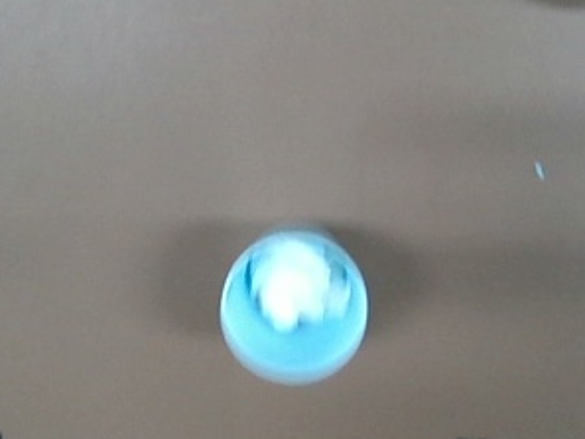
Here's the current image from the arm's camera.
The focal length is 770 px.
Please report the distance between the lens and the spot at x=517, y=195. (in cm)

47.6 cm

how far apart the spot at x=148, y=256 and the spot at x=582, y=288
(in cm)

27.6 cm

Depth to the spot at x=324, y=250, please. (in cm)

45.4 cm

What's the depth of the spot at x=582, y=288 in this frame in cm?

48.9 cm

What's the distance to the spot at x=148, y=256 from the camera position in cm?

48.5 cm

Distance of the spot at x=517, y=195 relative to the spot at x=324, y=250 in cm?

12.7 cm

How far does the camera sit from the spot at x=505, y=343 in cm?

49.7 cm

